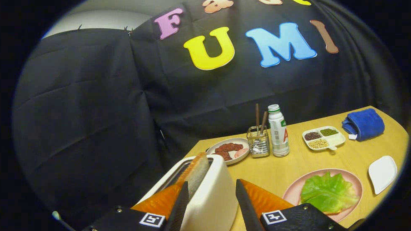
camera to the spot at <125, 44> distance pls The distance between the lens and the spot at <125, 44> is 84.6 cm.
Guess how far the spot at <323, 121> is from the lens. The camera is separated from the spot at <323, 121> by 50.4 cm.
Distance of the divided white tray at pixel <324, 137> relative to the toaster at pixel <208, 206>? The Euclidean distance from the toaster at pixel <208, 206> to the divided white tray at pixel <324, 137> measures 51.4 cm.
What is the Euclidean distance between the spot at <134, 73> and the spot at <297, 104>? Going straight from the spot at <134, 73> to the spot at <297, 104> covers 113.7 cm.
